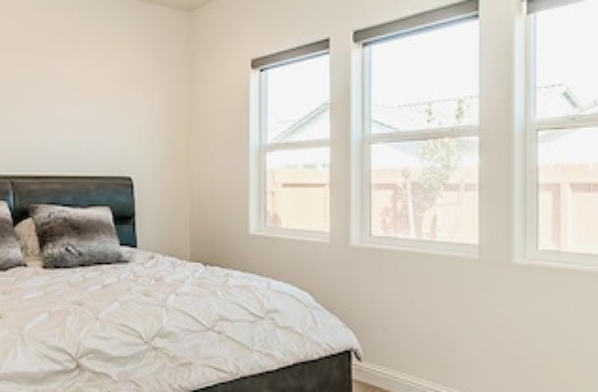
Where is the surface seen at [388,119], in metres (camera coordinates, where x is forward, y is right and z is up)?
(3.70, 0.54, 0.49)

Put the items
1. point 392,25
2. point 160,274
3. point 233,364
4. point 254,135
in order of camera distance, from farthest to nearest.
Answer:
point 254,135
point 392,25
point 160,274
point 233,364

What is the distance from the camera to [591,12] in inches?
115

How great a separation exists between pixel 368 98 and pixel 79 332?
2488 millimetres

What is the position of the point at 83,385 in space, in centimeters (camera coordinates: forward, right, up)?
(187, -76, -67)

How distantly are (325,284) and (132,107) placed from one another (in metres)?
2.16

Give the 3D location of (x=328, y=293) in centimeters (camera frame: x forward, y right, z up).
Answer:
(384, 17, -65)

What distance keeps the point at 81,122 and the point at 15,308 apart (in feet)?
8.06

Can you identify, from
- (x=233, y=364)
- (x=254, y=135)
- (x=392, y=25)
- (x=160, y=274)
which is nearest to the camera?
(x=233, y=364)

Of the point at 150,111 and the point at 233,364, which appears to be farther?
the point at 150,111

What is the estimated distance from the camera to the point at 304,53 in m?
4.04

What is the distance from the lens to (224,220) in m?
4.64

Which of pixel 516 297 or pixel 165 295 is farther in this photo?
pixel 516 297

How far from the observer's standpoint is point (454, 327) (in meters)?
3.25

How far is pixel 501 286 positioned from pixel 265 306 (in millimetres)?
1282

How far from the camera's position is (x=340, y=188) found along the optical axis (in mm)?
3774

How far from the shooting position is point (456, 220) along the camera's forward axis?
3.38 meters

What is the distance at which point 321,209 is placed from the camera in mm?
4060

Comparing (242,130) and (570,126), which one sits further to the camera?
(242,130)

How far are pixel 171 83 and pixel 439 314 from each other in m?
2.93

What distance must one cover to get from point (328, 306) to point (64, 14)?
9.67ft

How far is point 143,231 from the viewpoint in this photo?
466cm

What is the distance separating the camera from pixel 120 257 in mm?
3340
